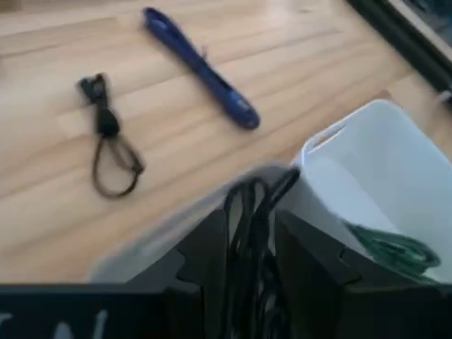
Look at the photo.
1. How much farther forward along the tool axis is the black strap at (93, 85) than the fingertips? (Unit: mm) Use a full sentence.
Along the tool axis, the black strap at (93, 85) sits beyond the tool tip by 156mm.
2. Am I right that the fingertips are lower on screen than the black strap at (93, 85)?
Yes.
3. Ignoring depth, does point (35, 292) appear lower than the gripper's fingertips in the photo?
Yes.
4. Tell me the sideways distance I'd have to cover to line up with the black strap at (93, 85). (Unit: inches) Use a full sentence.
The lateral shift required before the jaws line up with the black strap at (93, 85) is 4.6in left.
